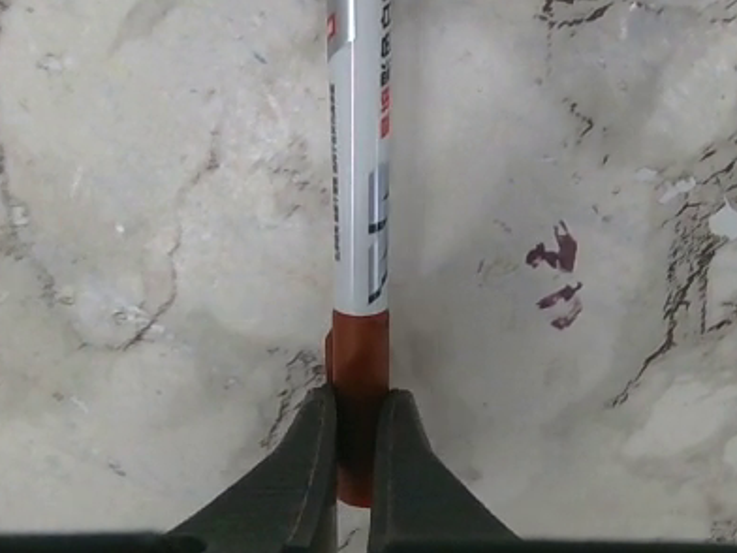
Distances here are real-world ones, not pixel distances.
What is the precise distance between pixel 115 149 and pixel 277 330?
0.162 ft

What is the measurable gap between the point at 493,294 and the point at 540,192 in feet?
0.075

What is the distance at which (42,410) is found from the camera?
0.572ft

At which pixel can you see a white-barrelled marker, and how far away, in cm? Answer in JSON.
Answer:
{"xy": [356, 117], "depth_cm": 12.5}

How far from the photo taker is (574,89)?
13.6 centimetres

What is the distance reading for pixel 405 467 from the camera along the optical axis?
0.100m

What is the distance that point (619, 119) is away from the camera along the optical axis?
5.39 inches

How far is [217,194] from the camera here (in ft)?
0.499

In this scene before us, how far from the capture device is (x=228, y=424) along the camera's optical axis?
169 mm

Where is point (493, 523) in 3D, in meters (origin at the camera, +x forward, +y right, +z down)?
(0.079, 0.014, 0.027)

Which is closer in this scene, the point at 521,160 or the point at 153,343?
the point at 521,160

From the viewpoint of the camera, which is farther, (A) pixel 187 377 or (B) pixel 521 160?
(A) pixel 187 377

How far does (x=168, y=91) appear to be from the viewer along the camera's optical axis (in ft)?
0.483

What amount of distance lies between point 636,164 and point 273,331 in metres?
0.081

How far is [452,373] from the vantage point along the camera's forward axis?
157 mm

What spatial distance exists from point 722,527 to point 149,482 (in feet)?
0.440

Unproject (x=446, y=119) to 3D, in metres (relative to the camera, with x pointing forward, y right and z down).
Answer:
(0.141, 0.015, -0.030)
